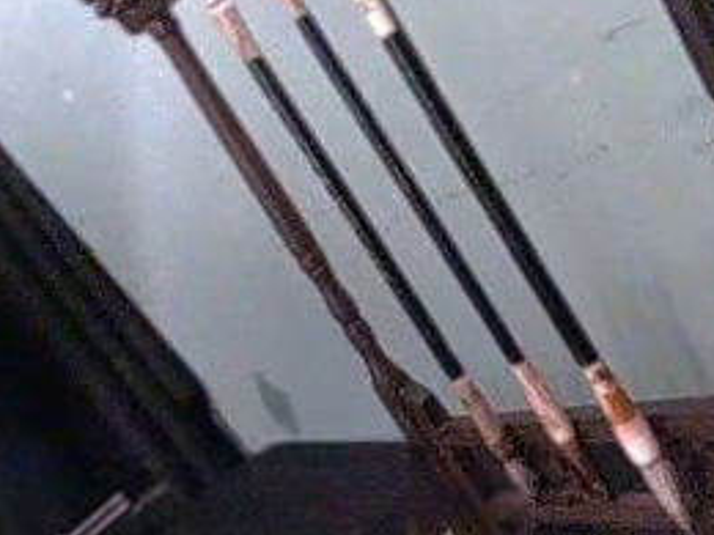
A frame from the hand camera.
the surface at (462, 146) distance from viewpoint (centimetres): 37
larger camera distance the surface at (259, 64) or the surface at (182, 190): surface at (182, 190)
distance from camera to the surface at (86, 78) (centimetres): 89
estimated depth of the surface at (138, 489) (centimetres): 113
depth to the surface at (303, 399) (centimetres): 97
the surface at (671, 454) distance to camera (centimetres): 40
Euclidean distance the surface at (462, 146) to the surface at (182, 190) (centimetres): 54
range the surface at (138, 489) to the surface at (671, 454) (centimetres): 82
